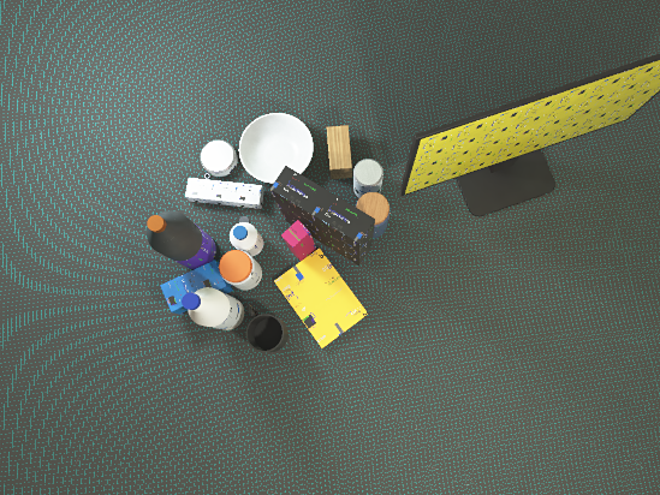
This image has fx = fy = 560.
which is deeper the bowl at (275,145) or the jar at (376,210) That's the bowl.
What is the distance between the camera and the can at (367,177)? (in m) That's 1.23 m.
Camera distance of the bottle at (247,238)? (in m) 1.23 m.
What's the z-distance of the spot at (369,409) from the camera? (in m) It's about 1.26 m away.
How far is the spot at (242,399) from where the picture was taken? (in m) It's 1.27 m away.
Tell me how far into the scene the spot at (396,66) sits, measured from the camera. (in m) Estimated at 1.41 m.
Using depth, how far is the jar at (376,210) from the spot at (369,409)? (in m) Looks like 0.44 m.
